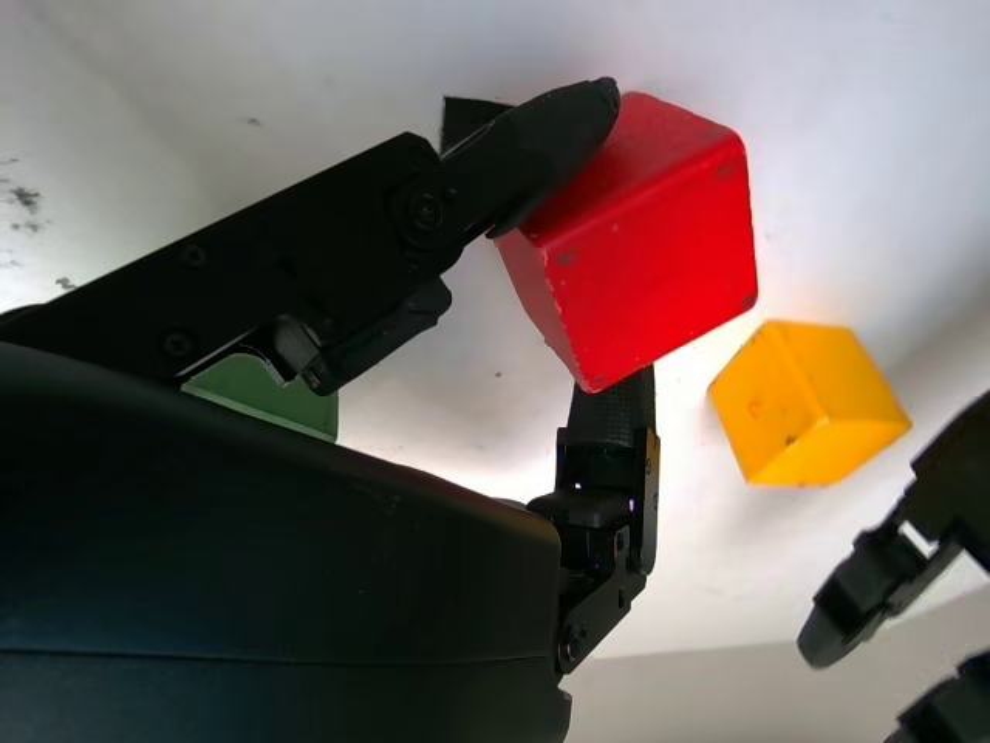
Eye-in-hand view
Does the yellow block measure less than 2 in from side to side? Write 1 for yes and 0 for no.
0
